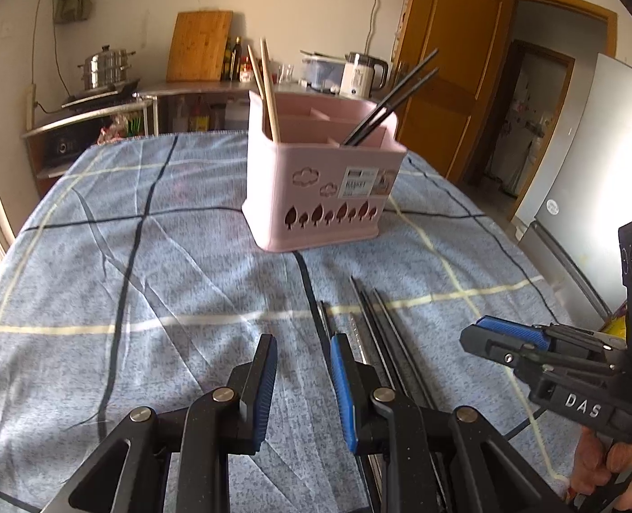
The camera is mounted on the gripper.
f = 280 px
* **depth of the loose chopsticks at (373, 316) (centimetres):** 23
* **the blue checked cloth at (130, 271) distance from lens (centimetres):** 21
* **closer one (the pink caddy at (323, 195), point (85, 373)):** point (85, 373)
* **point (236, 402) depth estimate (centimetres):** 7
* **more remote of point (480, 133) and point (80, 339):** point (480, 133)
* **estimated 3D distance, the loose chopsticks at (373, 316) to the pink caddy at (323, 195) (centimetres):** 12
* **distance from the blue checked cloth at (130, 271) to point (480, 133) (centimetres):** 209
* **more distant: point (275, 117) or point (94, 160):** point (94, 160)
